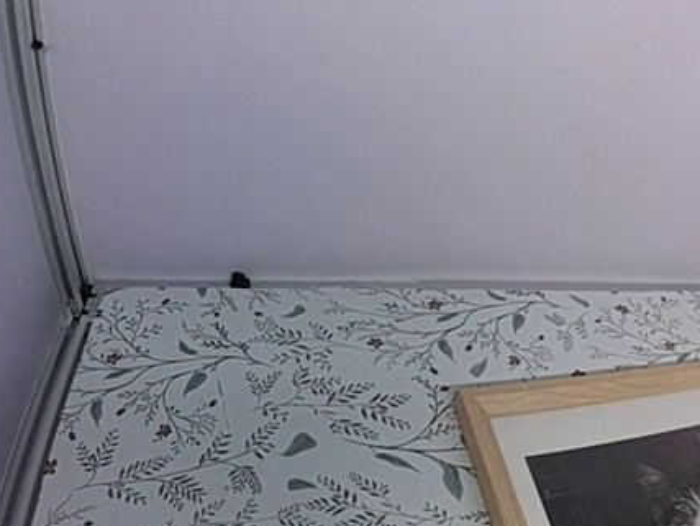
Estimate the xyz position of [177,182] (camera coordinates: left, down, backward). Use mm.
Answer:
(178, -84, -558)

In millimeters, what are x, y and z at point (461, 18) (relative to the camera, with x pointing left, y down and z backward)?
(-102, -228, -480)

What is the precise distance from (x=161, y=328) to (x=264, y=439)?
175 millimetres

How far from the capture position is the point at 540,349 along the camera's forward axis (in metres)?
0.558

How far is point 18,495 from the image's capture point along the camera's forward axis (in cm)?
39.0

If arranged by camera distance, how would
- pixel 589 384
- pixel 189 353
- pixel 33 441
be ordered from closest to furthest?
pixel 33 441 < pixel 589 384 < pixel 189 353

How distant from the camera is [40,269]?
534 millimetres

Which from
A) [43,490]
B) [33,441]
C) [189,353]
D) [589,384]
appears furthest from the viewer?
[189,353]

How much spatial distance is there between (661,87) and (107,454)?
0.655 meters

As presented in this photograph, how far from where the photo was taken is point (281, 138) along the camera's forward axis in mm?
540

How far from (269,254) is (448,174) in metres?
0.214

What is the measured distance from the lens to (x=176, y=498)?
1.294ft

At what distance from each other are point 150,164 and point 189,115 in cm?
6.9

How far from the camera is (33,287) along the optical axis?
517 millimetres

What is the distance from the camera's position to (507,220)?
61.3 centimetres

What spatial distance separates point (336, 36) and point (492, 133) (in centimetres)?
18.6

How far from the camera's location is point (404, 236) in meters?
0.616

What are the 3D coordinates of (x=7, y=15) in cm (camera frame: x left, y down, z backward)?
(31.2, -22.9, -41.2)

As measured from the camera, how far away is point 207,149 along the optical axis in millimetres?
540

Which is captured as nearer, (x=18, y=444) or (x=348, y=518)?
(x=348, y=518)

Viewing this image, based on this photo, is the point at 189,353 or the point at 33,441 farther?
the point at 189,353

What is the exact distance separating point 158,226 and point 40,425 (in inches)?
9.66

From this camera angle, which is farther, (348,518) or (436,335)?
(436,335)
